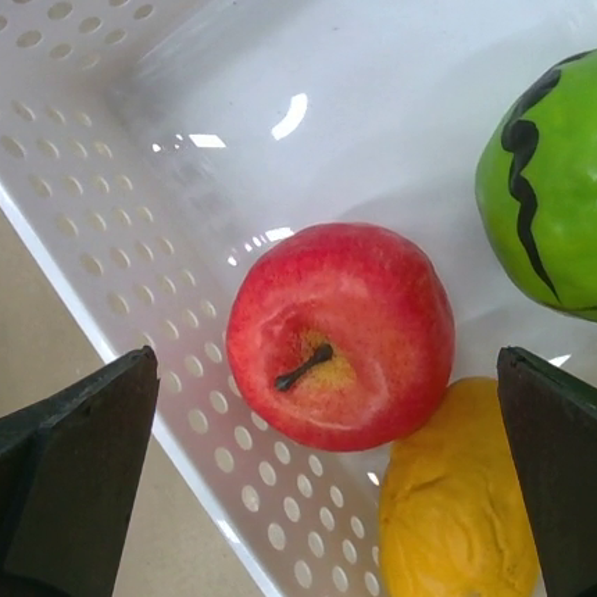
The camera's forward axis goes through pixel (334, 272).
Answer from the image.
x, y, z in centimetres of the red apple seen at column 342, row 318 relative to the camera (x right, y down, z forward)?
[0.2, 1.3, 17.5]

